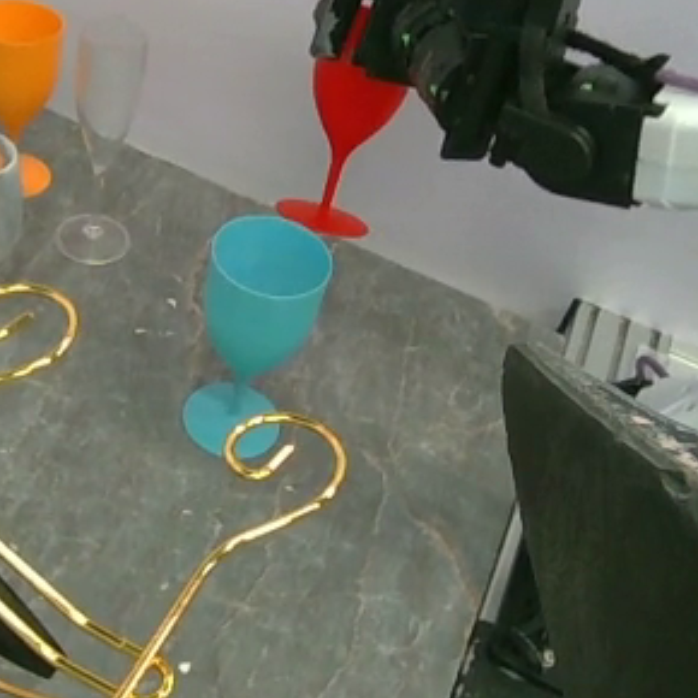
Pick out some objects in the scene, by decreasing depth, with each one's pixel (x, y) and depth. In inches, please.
1. clear wine glass: [111, 51], 28.6 in
2. blue goblet: [268, 277], 25.8 in

